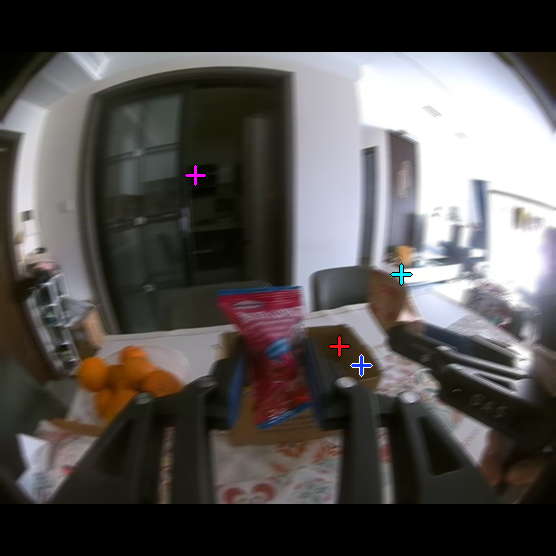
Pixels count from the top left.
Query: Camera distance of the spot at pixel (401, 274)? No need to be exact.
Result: around 240 centimeters
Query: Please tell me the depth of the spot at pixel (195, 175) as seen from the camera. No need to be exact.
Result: around 132 centimeters
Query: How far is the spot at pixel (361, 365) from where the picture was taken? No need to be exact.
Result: around 32 centimeters
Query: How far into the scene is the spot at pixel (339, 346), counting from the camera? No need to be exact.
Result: around 39 centimeters
